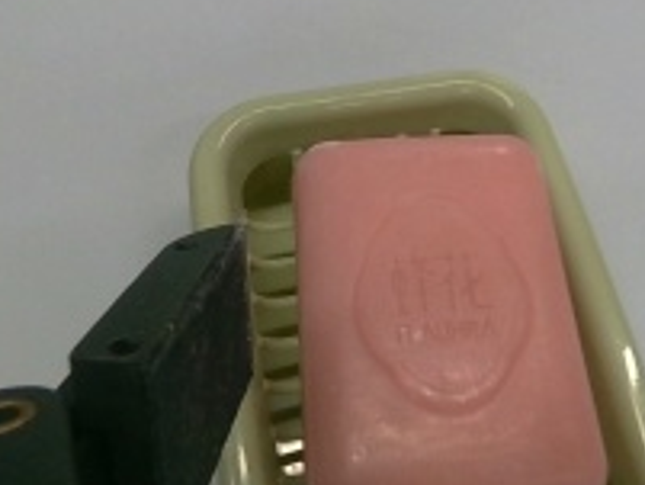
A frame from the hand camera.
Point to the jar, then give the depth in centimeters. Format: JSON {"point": null, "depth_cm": null}
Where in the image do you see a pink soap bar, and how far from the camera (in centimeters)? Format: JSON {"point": [447, 335], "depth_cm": 12}
